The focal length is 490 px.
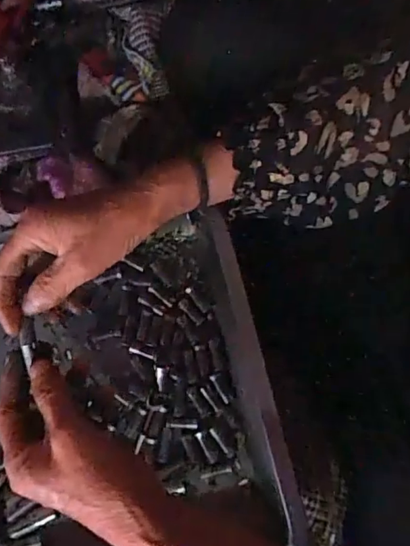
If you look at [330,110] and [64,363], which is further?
[64,363]

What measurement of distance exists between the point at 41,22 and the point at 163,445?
0.35 metres

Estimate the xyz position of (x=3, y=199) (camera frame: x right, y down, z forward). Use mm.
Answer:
(-157, -58, 364)

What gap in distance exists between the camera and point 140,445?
390 mm

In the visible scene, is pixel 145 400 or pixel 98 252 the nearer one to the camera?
pixel 98 252

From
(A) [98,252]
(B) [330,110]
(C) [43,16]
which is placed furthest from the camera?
(C) [43,16]

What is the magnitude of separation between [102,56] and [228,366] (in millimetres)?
277

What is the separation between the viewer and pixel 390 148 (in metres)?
0.35

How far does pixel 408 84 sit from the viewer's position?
1.096 ft

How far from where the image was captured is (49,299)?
30.5cm

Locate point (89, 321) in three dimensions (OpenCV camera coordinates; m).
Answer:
(-0.098, 0.039, 0.408)

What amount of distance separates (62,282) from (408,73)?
0.866ft

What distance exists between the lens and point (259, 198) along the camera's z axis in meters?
0.35

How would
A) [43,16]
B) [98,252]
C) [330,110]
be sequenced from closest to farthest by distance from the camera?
[98,252]
[330,110]
[43,16]

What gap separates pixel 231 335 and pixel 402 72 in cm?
22.4

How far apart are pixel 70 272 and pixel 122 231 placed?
0.04 meters

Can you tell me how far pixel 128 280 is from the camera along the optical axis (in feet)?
1.34

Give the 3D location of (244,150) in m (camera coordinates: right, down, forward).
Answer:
(0.025, -0.082, 0.323)

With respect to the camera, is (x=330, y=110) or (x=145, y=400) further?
(x=145, y=400)

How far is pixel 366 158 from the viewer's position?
356mm

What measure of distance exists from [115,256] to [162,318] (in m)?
0.12

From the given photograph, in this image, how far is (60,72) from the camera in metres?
0.39

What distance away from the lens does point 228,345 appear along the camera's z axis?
0.40 metres
